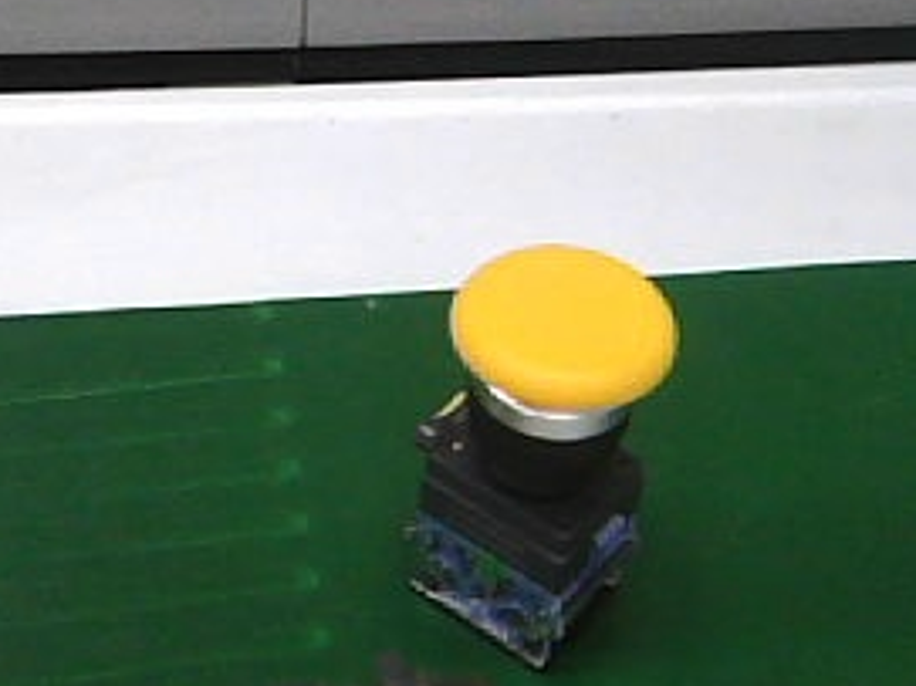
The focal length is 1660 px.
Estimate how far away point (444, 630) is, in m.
0.326
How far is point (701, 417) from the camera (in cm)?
37.0
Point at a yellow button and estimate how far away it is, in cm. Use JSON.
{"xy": [559, 326], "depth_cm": 28.7}
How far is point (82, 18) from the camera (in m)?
0.544
